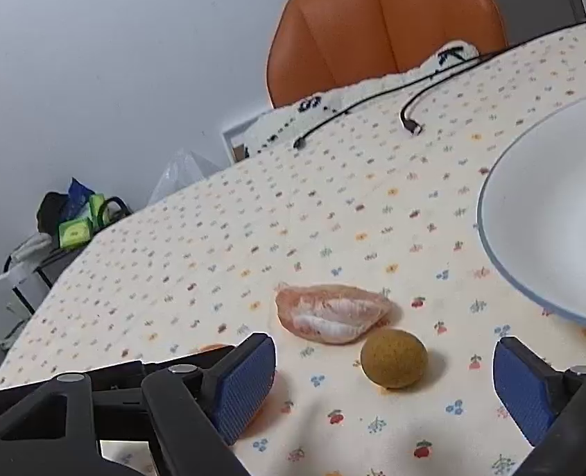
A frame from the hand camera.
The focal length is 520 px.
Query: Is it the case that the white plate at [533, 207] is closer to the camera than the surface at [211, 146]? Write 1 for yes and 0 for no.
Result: 1
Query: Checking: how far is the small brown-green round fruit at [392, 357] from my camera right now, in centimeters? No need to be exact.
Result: Around 20 centimeters.
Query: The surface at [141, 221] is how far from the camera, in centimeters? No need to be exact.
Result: About 61 centimeters from the camera.
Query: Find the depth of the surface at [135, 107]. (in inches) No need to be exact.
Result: Roughly 72 inches.
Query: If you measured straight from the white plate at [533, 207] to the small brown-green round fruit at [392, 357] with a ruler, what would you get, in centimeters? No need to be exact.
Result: Close to 10 centimeters.
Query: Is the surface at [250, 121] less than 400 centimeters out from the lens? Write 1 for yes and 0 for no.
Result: 1
